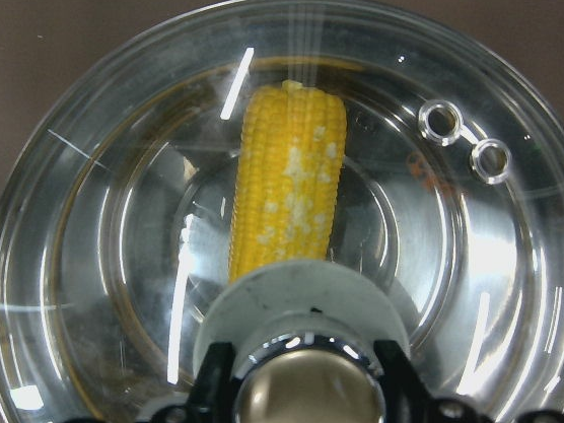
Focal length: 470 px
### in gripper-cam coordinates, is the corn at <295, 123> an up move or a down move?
The answer is up.

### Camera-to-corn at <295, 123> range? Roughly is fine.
Looks like 8 inches.

